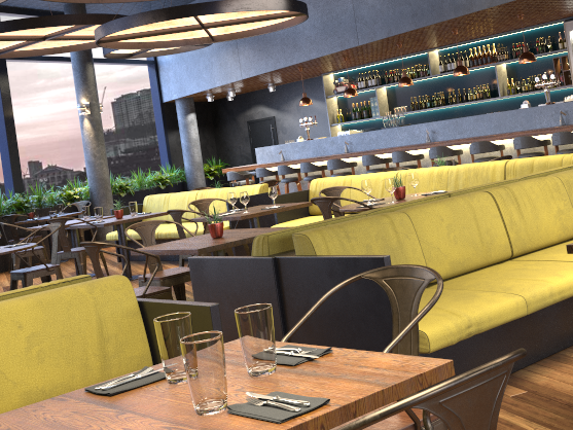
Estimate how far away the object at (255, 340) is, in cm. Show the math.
Endpoints: (251, 304), (266, 374)
True size ≈ 19.3 cm
Size in the image = √((266 − 251)² + (374 − 304)²) = 72 px
Focal length ≈ 910 px
Distance from the camera = focal length × true size / size in the image = 910 × 19.3 / 72 = 243.9 cm
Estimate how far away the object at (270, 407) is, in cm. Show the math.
Endpoints: (227, 406), (321, 406)
True size ≈ 21.9 cm
Size in the image = 321 − 227 = 94 px
Distance from the camera = focal length × true size / size in the image = 910 × 21.9 / 94 = 212.0 cm
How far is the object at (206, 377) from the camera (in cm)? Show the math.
Endpoints: (200, 332), (208, 414)
True size ≈ 19.6 cm
Size in the image = √((208 − 200)² + (414 − 332)²) = 82 px
Distance from the camera = focal length × true size / size in the image = 910 × 19.6 / 82 = 217.5 cm
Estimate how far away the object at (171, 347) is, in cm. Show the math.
Endpoints: (171, 313), (181, 382)
True size ≈ 19.1 cm
Size in the image = √((181 − 171)² + (382 − 313)²) = 70 px
Distance from the camera = focal length × true size / size in the image = 910 × 19.1 / 70 = 248.3 cm
